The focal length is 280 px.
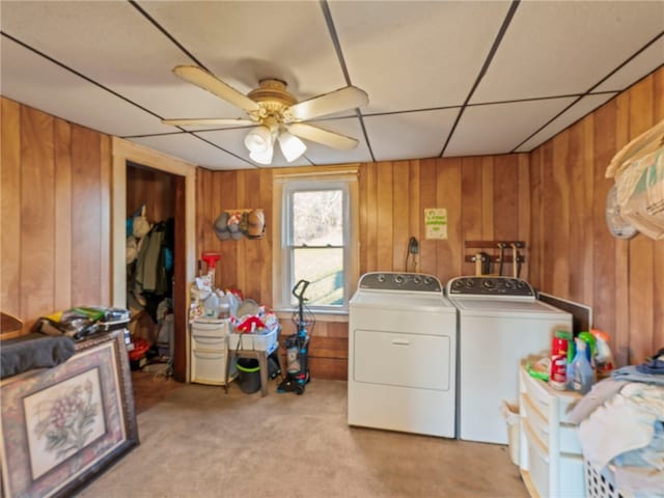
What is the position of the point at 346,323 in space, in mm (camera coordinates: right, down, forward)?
(144, 763, 2906)

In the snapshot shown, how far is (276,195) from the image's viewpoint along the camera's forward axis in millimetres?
3053

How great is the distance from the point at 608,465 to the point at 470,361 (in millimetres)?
944

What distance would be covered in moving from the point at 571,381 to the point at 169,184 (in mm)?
3934

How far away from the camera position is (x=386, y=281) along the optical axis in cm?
269

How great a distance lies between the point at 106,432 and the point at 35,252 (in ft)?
3.93

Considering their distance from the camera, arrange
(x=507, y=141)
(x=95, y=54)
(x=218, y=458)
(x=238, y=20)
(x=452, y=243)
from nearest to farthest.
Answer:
1. (x=238, y=20)
2. (x=95, y=54)
3. (x=218, y=458)
4. (x=507, y=141)
5. (x=452, y=243)

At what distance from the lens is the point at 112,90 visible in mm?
1501

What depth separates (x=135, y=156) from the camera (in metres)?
2.34

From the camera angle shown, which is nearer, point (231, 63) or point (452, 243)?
point (231, 63)

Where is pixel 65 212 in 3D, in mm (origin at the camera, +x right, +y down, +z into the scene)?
(-1777, -246, 1886)

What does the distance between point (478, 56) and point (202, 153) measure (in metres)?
2.24

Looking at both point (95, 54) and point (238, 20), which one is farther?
point (95, 54)

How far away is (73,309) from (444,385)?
8.51 ft

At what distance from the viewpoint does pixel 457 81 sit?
140 cm

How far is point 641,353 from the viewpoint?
1.40m

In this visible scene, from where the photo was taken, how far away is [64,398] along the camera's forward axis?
62.6 inches

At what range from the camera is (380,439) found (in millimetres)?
2031

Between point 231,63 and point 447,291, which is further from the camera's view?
point 447,291

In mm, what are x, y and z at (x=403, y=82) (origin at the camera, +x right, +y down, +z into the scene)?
(356, -833, 1413)

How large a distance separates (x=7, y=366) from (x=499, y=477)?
8.90ft

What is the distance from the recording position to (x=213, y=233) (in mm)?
3170

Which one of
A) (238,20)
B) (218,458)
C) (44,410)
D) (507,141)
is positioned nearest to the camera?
(238,20)
